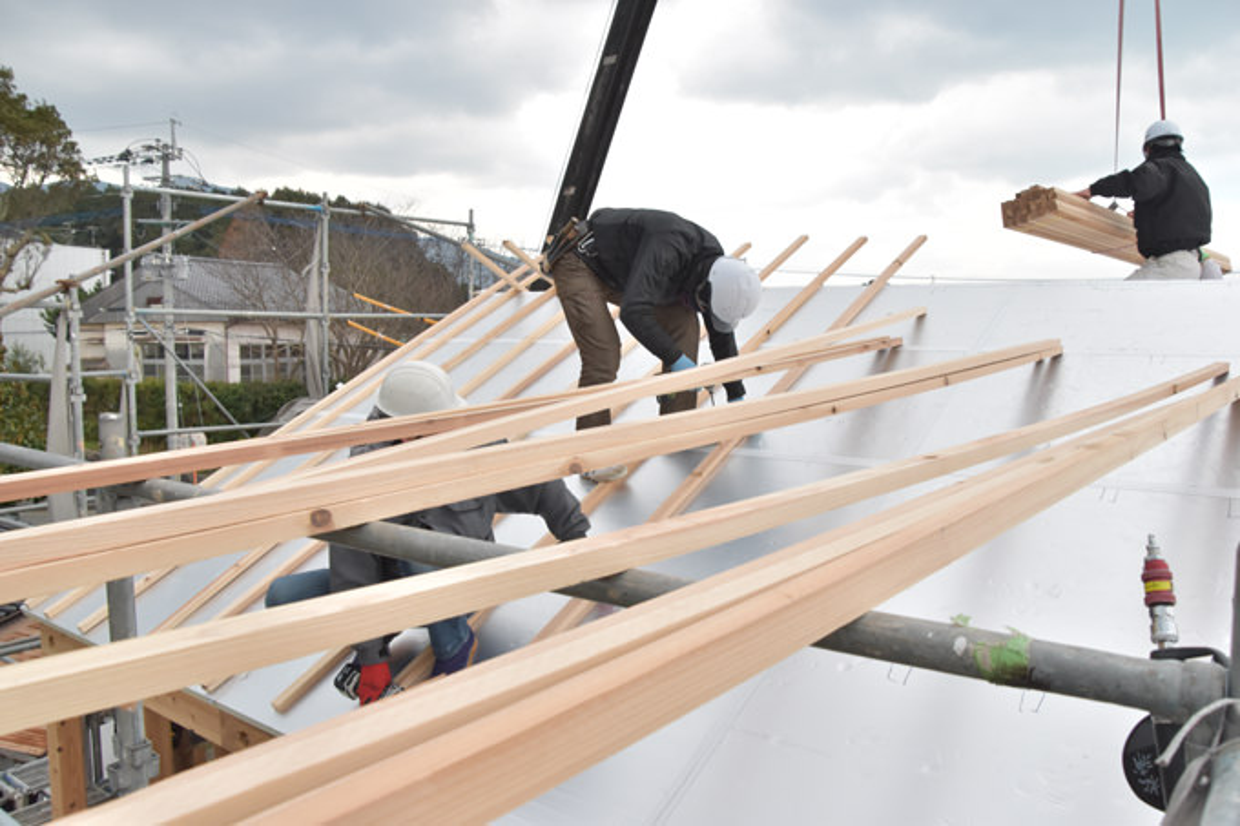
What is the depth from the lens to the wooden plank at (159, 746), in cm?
441.0
